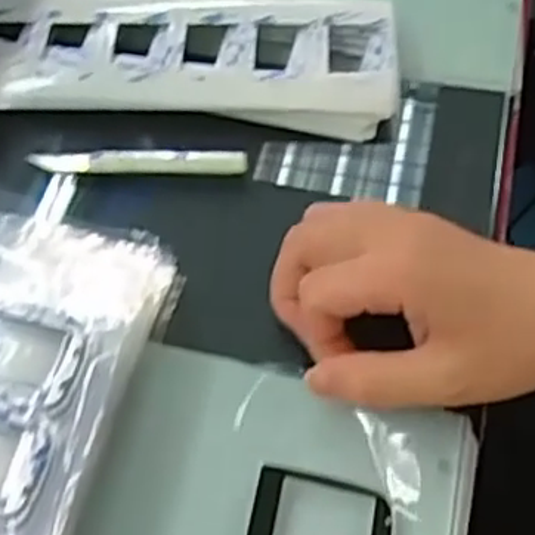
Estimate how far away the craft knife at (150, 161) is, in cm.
44.7
